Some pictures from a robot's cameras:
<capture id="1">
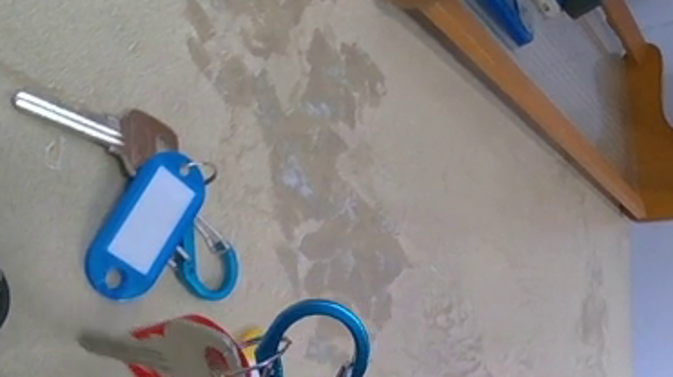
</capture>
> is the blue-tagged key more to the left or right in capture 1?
left
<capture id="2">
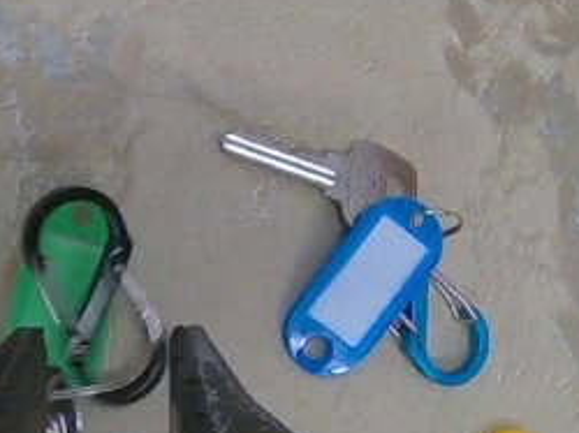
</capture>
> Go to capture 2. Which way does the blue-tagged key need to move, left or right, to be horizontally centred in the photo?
left
